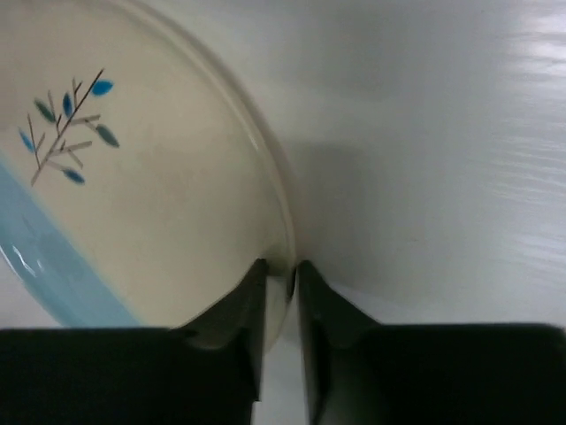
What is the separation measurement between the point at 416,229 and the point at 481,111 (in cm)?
4.4

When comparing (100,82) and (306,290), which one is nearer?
(306,290)

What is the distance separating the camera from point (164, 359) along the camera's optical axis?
1.28 inches

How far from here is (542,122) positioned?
9.9cm

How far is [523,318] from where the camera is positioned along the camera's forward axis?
122 millimetres

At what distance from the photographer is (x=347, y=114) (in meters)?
0.12

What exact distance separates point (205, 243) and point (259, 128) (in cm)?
6.3

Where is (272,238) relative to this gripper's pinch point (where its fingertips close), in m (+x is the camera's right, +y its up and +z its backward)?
(-0.004, 0.012, -0.001)

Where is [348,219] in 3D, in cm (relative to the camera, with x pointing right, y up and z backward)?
(2.3, -0.1, -13.3)

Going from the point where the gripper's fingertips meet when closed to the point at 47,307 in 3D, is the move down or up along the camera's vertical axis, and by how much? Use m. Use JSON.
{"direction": "down", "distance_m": 0.043}

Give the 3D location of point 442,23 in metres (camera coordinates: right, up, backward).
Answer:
(0.044, 0.055, -0.099)

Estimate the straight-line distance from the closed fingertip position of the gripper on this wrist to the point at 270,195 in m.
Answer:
0.03

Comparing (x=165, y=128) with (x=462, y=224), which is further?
(x=165, y=128)

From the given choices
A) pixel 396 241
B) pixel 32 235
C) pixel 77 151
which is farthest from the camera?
pixel 32 235

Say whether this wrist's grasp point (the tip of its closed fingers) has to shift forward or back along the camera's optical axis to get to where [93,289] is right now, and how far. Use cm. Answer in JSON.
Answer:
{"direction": "forward", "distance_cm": 6.6}

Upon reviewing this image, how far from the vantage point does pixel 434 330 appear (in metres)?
0.03

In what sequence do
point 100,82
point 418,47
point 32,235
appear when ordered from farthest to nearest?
point 32,235 > point 100,82 > point 418,47

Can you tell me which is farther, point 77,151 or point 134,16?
point 77,151

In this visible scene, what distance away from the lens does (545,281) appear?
0.12m

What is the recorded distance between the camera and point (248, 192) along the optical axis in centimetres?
14.5

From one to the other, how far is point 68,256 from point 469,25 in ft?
0.76

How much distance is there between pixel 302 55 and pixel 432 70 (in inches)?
1.65

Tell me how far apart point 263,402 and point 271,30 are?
7.35 inches

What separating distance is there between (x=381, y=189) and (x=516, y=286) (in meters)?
0.06

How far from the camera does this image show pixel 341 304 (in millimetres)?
94

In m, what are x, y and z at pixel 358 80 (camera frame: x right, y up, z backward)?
(0.023, 0.044, -0.113)

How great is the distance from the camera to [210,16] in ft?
0.40
